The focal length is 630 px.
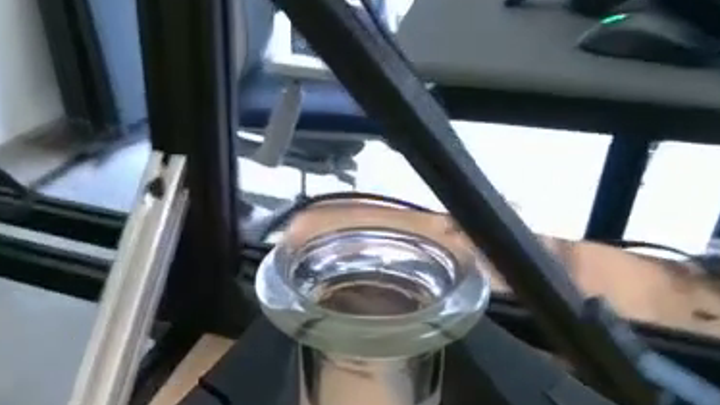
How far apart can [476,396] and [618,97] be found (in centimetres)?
58.9

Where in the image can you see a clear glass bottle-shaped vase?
(374, 286)

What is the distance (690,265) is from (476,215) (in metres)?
0.235

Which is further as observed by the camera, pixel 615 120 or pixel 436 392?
pixel 615 120

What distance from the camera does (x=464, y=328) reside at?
9.1 centimetres

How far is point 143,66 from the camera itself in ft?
0.928

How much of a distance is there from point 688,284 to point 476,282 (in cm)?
37.0

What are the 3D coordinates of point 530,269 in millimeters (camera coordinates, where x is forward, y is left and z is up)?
(281, -74, -29)

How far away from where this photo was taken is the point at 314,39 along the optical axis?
255mm

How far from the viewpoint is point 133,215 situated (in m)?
0.296

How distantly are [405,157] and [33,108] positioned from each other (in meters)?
2.767

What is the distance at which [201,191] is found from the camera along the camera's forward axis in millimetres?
309

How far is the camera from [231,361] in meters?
0.079

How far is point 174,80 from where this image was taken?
28.2 cm

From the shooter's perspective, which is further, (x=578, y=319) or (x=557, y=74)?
(x=557, y=74)

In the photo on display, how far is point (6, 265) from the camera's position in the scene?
0.380 m

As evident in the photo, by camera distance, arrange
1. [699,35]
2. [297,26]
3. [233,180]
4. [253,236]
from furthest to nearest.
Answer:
[699,35]
[253,236]
[233,180]
[297,26]

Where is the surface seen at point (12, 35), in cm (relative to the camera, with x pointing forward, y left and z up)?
(243.3, 141.2, 67.8)
